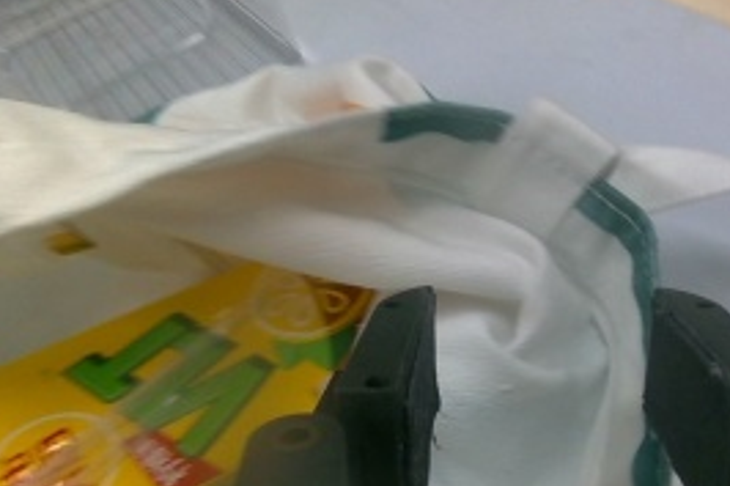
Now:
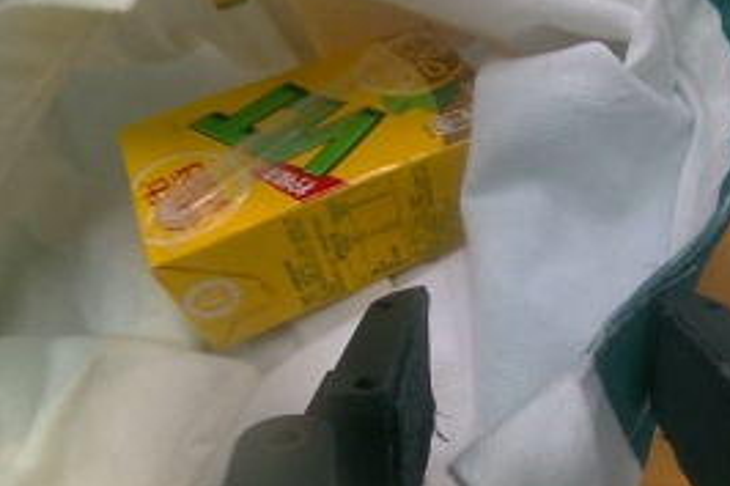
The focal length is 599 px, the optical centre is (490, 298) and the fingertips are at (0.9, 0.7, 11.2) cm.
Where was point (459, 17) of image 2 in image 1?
[337, 277]
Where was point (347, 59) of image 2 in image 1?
[246, 276]
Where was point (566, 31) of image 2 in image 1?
[457, 293]
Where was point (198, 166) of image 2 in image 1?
[65, 434]
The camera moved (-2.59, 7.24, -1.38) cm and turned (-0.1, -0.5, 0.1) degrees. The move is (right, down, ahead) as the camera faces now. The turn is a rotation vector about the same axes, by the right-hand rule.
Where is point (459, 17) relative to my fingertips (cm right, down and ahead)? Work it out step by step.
Same point in image 1: (337, 277)
Lens distortion: small
With the camera's turn undone = (337, 277) rotated by (0.1, 0.5, -0.1) degrees = (343, 276)
Disparity in y = 276 − 17 = 259 px
Pixels from centre = 276 − 298 = -22 px
Depth = (focal length × move down − pixels from centre × move ahead) / disparity = (599 × 7.24 − (-22) × (-1.38)) / 259 = (4336.76 − 30.36) / 259 = 4306.4 / 259 = 16.6 cm
Right of the camera = (x − centre x) × depth / focal length = (459 − 490) × 16.6 / 599 = -0.9 cm
Down from the camera = (y − centre y) × depth / focal length = (17 − 298) × 16.6 / 599 = -7.8 cm
Offset = (right, down, depth) − fingertips = (-0.9, -7.8, 16.6) − (0.9, 0.7, 11.2) = (-1.8, -8.5, 5.4) cm
Between the fingers? no
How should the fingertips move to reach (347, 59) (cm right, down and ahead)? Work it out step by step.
Same point in image 1: (246, 276)
Lens distortion: small
With the camera's turn undone = (246, 276) rotated by (0.1, 0.5, -0.1) degrees = (252, 275)
Disparity in y = 275 − 59 = 216 px
Pixels from centre = 275 − 298 = -23 px
Depth = (focal length × move down − pixels from centre × move ahead) / disparity = (599 × 7.24 − (-23) × (-1.38)) / 216 = (4336.76 − 31.74) / 216 = 4305.02 / 216 = 19.9 cm
Right of the camera = (x − centre x) × depth / focal length = (347 − 490) × 19.9 / 599 = -4.8 cm
Down from the camera = (y − centre y) × depth / focal length = (59 − 298) × 19.9 / 599 = -7.9 cm
Offset = (right, down, depth) − fingertips = (-4.8, -7.9, 19.9) − (0.9, 0.7, 11.2) = (-5.7, -8.6, 8.7) cm
Between the fingers? no
